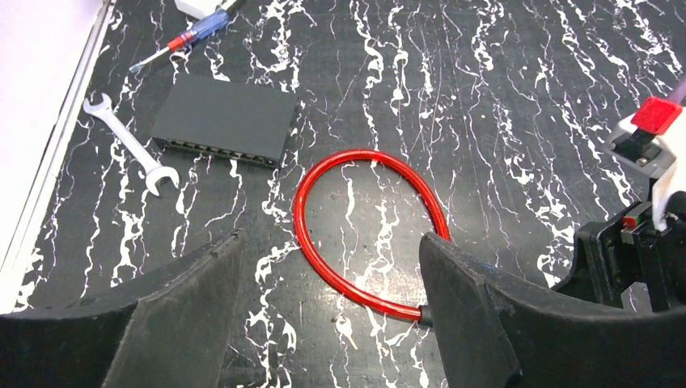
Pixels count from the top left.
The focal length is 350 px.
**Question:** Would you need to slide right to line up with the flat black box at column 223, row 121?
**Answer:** No

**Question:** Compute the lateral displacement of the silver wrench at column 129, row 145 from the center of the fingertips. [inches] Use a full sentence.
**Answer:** The TCP must translate sideways to align with the silver wrench at column 129, row 145, by 9.9 inches to the left.

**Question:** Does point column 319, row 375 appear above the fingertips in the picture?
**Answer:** No.

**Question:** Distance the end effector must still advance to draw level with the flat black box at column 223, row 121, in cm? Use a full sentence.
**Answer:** Along where the gripper points, the separation between its tips and the flat black box at column 223, row 121 is 26.0 centimeters.

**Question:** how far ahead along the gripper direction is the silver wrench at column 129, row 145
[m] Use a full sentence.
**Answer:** In the pointing direction, the distance still to close between the jaws and the silver wrench at column 129, row 145 is 0.239 meters.

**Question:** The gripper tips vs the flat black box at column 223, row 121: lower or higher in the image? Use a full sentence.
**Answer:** In the image, the gripper tips appear lower than the flat black box at column 223, row 121.

